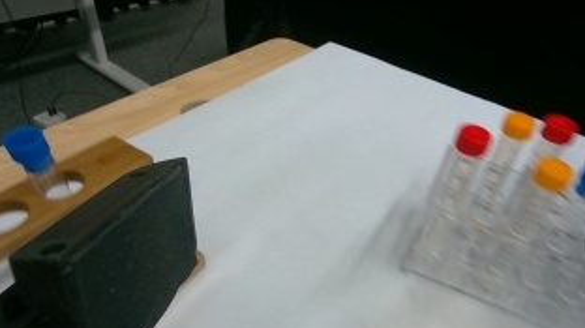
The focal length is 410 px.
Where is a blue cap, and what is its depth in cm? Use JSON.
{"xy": [25, 143], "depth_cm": 18.9}
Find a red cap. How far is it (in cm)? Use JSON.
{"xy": [473, 143], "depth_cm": 23.8}
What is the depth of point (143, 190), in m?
0.071
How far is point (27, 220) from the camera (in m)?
0.197
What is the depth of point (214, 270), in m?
0.288
